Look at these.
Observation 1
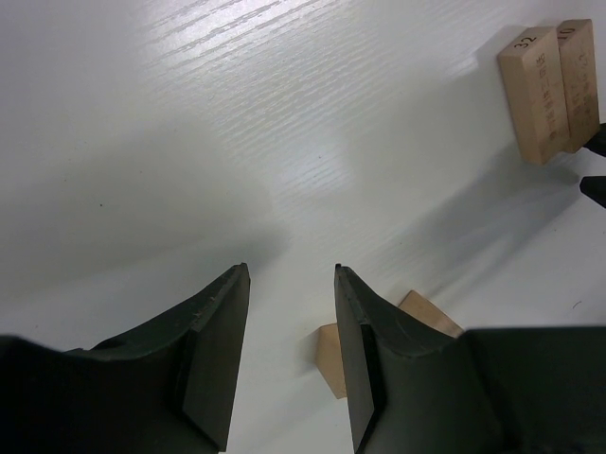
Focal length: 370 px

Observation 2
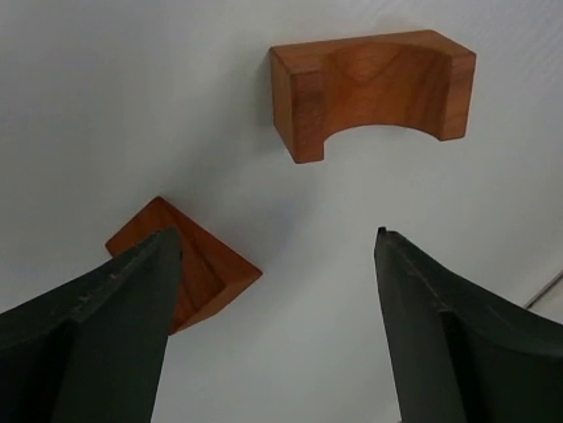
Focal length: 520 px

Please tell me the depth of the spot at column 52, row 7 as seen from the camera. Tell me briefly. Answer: 0.147 m or so.
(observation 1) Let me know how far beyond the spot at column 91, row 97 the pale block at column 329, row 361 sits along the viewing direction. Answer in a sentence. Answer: It's 0.087 m farther away.
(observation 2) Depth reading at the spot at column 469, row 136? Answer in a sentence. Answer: That's 0.207 m.
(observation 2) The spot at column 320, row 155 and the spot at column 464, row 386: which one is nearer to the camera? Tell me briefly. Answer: The spot at column 464, row 386, it seems.
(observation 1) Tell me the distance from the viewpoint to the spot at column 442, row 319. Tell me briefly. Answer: 0.224 m from the camera.
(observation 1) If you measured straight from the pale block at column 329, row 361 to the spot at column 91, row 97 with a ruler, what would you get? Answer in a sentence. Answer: The distance is about 0.173 m.
